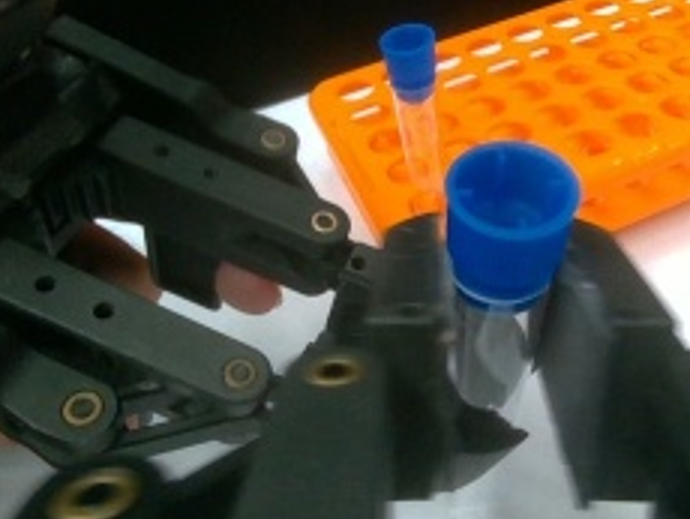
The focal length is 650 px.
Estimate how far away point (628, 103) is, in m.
0.270
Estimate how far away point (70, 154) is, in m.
0.135
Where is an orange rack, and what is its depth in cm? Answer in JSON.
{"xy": [682, 79], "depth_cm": 27.7}
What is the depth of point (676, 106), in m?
0.271
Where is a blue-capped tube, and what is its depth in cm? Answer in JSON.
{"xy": [511, 181], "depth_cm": 7.2}
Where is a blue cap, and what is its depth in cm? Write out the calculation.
Location: (409, 40)
Edge pixels: (406, 25), (406, 100)
Size in the image = 100 - 25 = 75 px
Physical size ~ 2.2 cm
Distance = focal length * physical size / size in the image = 650 * 2.2 / 75 = 19.1 cm
